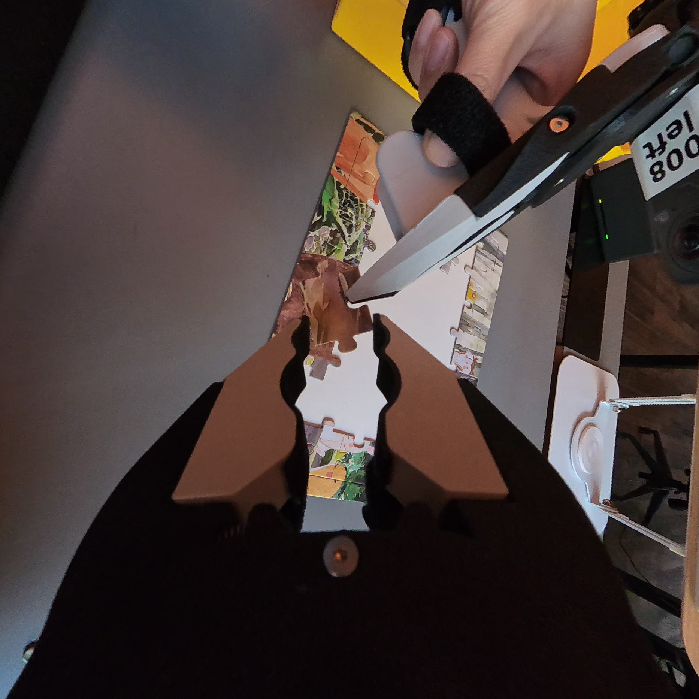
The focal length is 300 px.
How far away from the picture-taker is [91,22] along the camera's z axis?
162 mm

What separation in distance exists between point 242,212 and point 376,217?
110 millimetres

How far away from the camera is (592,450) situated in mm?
406

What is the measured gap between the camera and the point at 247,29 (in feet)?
0.667

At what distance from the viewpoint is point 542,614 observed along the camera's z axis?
0.146 ft

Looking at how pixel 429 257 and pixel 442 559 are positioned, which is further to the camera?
pixel 429 257

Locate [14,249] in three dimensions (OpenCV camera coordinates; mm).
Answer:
(-166, -50, 147)

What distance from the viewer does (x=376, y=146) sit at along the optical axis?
253mm

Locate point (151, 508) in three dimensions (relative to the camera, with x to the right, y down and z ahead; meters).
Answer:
(-0.040, 0.032, 0.061)

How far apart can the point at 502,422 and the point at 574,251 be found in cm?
45.5

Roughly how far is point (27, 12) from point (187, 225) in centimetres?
10.7

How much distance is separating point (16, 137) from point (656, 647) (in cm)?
218.9

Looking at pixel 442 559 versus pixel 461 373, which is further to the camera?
pixel 461 373

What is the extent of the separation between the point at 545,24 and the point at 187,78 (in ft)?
0.641

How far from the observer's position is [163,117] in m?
0.179

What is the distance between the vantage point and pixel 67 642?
45mm

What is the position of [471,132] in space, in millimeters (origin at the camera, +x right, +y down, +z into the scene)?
(47, -83, 115)

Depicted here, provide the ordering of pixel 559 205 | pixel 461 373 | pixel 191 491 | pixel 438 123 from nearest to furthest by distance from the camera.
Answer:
pixel 191 491 → pixel 438 123 → pixel 461 373 → pixel 559 205

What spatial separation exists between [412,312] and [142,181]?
214mm

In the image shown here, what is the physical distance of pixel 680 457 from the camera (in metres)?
2.499

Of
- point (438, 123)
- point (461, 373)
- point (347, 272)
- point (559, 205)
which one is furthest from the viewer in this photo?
point (559, 205)

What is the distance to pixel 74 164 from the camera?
158mm
